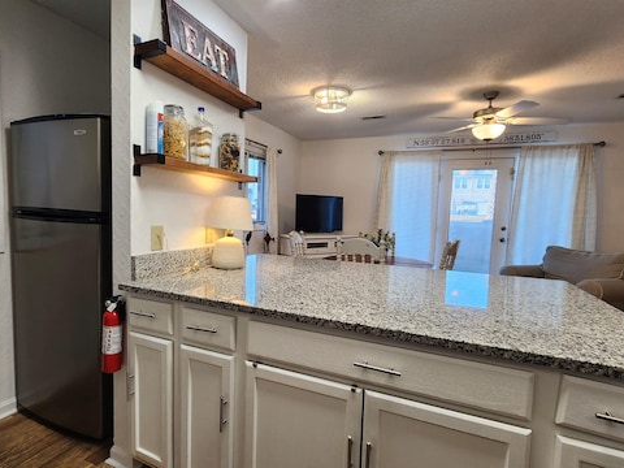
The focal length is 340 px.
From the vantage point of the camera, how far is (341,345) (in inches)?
42.2

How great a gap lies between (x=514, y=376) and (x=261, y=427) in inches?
31.4

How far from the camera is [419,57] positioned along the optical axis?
253 centimetres

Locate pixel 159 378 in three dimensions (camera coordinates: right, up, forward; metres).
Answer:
(-0.62, -0.59, 1.34)

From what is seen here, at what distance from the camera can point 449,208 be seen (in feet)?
16.4

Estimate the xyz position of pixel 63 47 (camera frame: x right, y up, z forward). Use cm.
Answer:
(-156, 117, 201)

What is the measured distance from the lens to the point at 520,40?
2283 millimetres

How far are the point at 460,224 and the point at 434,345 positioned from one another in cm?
438

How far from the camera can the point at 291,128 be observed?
15.6ft

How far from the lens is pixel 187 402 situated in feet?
4.21

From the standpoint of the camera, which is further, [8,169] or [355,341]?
[8,169]

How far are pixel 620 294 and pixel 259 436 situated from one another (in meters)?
3.78

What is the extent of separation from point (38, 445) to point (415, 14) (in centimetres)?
303

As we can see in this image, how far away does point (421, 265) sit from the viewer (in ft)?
13.4

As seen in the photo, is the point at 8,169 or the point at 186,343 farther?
the point at 8,169

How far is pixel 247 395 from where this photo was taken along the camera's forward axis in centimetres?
119

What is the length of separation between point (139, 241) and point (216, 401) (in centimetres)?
75

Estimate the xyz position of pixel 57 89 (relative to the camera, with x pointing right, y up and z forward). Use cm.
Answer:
(-159, 90, 200)

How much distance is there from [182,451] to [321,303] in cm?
81

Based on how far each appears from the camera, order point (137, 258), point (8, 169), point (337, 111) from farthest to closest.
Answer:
point (337, 111) > point (8, 169) > point (137, 258)

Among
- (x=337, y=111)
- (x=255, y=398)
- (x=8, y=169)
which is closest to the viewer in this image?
(x=255, y=398)

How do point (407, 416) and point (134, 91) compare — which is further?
point (134, 91)

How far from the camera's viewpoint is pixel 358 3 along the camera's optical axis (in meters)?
1.87
